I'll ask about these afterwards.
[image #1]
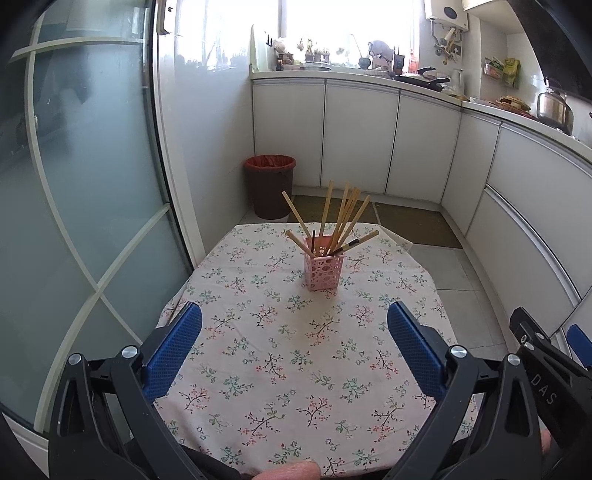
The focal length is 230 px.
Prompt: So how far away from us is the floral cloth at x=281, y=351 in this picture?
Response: Estimated at 38.8 centimeters.

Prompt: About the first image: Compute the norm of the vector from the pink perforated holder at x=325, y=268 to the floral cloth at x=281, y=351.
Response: I get 19.0 centimeters.

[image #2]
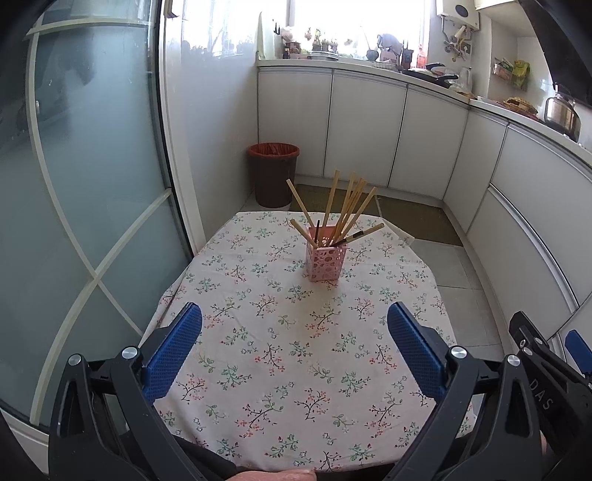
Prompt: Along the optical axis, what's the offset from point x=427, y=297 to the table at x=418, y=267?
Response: It's 7.9 centimeters deeper.

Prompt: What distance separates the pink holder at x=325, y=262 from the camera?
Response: That's 47.2 centimeters.

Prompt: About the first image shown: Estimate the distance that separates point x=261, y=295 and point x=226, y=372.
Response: Somewhere around 19.3 centimeters.

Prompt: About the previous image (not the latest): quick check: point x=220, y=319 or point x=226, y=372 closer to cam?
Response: Point x=226, y=372 is in front.

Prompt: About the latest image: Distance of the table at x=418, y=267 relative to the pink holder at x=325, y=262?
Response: That's roughly 27.8 centimeters.

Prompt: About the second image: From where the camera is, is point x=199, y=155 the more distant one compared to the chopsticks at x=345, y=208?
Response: Yes

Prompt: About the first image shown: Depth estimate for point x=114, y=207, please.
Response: Depth: 28.9 centimeters.

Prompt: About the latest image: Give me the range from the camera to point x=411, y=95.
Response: Looks like 90.6 centimeters.

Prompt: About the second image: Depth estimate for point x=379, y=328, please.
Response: 41.4 centimeters.

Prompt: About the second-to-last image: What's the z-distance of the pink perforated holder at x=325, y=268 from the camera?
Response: About 47.3 centimeters from the camera.

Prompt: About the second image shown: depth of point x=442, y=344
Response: 7.1 centimeters, roughly.

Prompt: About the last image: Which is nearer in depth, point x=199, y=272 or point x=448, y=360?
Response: Point x=448, y=360 is closer to the camera.

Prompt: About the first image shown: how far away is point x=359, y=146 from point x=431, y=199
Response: approx 59.6 centimeters

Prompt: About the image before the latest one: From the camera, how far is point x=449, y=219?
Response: Estimated at 119.3 centimeters.

